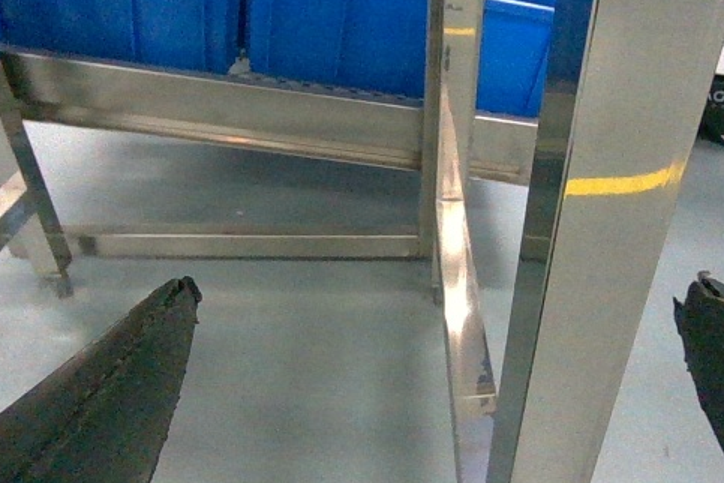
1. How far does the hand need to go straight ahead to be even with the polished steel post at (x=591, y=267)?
8.1 centimetres.
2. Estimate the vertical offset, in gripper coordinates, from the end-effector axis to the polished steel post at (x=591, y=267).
Down: 6.2 centimetres.
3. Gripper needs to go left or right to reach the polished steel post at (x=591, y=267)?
Right.
